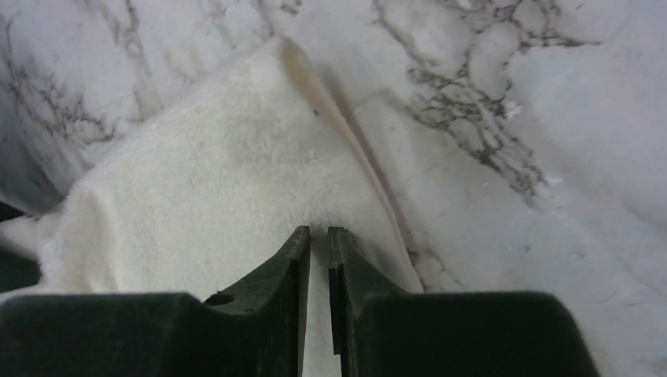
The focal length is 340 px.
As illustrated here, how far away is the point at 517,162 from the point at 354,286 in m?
0.084

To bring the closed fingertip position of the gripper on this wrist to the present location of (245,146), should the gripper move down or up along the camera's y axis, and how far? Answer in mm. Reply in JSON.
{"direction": "up", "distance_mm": 37}

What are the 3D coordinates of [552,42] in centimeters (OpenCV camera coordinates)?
(7.3, -5.0, 11.4)

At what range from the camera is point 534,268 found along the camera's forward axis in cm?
13.2

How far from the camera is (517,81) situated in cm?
12.0

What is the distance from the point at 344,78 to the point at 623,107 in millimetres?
98

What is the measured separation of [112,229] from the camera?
0.182 m

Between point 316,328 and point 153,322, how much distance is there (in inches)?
5.31

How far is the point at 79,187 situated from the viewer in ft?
0.601

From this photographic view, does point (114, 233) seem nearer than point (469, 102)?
No

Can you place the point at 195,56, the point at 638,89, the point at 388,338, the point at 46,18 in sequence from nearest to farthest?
the point at 388,338
the point at 638,89
the point at 195,56
the point at 46,18

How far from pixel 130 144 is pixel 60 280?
89 millimetres

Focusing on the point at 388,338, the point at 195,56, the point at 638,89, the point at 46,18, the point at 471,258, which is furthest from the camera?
the point at 46,18

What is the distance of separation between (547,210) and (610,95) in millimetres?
43

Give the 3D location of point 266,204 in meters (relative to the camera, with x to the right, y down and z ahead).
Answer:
(-0.031, 0.006, 0.150)

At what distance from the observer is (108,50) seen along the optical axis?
7.10 inches

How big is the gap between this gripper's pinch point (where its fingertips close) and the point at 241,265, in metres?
0.044

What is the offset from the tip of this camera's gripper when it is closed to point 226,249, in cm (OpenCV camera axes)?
(-4.6, 1.0, 1.3)

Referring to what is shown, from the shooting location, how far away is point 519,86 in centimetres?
12.0

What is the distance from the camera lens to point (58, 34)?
0.190m

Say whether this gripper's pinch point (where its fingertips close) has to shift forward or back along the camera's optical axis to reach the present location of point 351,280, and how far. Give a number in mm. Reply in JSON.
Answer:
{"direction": "back", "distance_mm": 64}

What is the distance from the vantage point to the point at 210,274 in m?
0.169

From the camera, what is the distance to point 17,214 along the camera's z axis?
0.207m

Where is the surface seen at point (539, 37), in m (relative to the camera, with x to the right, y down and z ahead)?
(0.069, -0.052, 0.115)

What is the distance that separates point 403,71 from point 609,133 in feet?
0.242

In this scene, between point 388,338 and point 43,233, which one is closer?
point 388,338

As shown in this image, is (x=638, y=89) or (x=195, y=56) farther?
(x=195, y=56)
